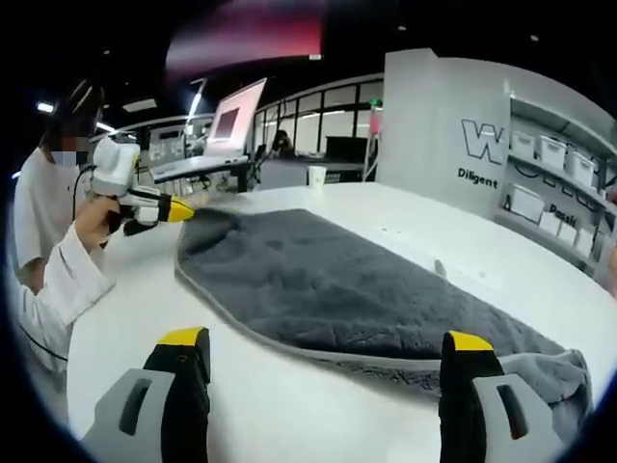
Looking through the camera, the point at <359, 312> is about 7.7in away.
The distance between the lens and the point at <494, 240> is 17.2in.
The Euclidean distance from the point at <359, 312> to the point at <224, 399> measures 5.9in.
